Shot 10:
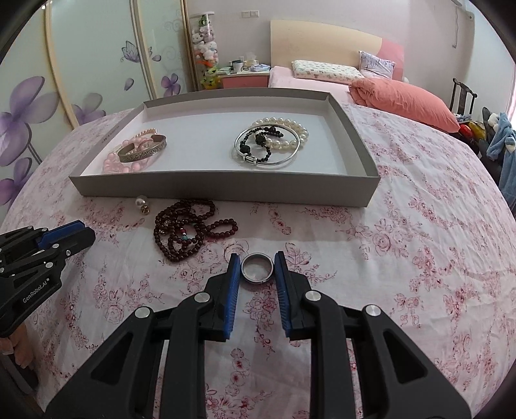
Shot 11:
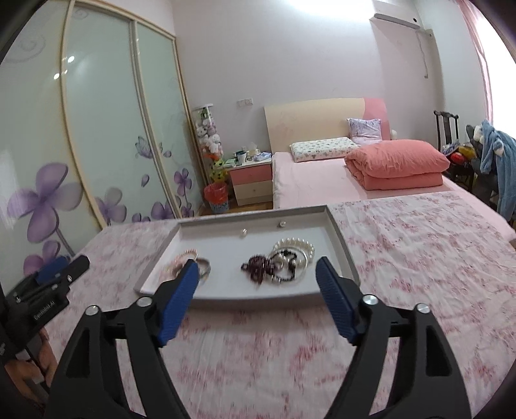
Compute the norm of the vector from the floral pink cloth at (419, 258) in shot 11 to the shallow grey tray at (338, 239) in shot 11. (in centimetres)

14.8 cm

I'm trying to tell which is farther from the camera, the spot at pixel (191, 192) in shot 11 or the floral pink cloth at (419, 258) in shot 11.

The spot at pixel (191, 192) in shot 11

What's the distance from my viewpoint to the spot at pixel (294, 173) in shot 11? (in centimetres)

152.1 cm

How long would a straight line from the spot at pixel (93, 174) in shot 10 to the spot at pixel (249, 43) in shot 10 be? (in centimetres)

211.7 cm

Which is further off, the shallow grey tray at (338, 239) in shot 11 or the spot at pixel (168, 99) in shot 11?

The spot at pixel (168, 99) in shot 11

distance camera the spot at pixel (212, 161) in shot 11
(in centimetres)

214.9 cm

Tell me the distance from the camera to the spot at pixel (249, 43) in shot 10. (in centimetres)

151.1 cm

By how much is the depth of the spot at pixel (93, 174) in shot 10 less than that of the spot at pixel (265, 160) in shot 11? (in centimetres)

181.5 cm

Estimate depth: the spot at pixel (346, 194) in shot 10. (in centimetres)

14.0 cm

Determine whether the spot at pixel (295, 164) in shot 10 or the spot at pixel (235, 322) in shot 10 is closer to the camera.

The spot at pixel (235, 322) in shot 10

